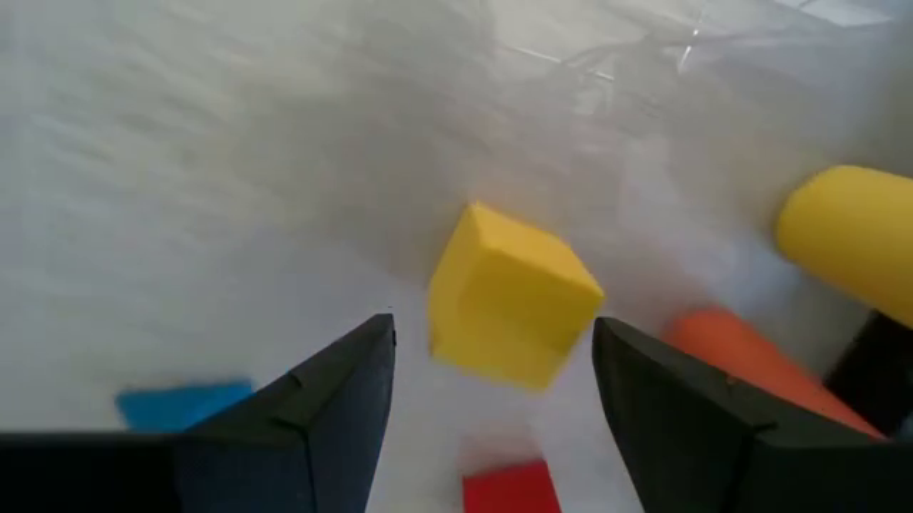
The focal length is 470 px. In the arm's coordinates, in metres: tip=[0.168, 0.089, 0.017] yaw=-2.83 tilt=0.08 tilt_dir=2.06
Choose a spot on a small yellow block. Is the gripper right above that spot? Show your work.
Small yellow block: pixel (509, 297)
Going straight down, the gripper lands at: (501, 335)
Offset right in the image ≈ 0.000 m
Offset up in the image ≈ 0.014 m
Image right, in the arm's axes = (cos(yaw), sin(yaw)) = (cos(-2.83), sin(-2.83)) = (-0.952, -0.307)
Image up, in the arm's axes = (-sin(yaw), cos(yaw)) = (0.307, -0.952)
Move = offset right × image right + offset up × image up = 0.000 × (-0.952, -0.307) + 0.014 × (0.307, -0.952) = (0.004, -0.013) m
Target = tip + move = (0.168, 0.089) + (0.004, -0.013) = (0.172, 0.076) m
Length of the move = √(0.004² + (-0.013)²) = 0.014 m
Lined up (within 0.02 m)? 0.014 < 0.02, so yes
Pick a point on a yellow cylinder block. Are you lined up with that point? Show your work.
Yellow cylinder block: pixel (849, 227)
Going straight down, the gripper lands at: (501, 335)
Offset right in the image ≈ 0.081 m
Offset up in the image ≈ 0.023 m
Image right, in the arm's axes = (cos(yaw), sin(yaw)) = (cos(-2.83), sin(-2.83)) = (-0.952, -0.307)
Image up, in the arm's axes = (-sin(yaw), cos(yaw)) = (0.307, -0.952)
Move = offset right × image right + offset up × image up = 0.081 × (-0.952, -0.307) + 0.023 × (0.307, -0.952) = (-0.070, -0.047) m
Target = tip + move = (0.168, 0.089) + (-0.070, -0.047) = (0.098, 0.042) m
Length of the move = √((-0.070)² + (-0.047)²) = 0.084 m
Lined up (within 0.02 m)? 0.084 ≥ 0.02, so no
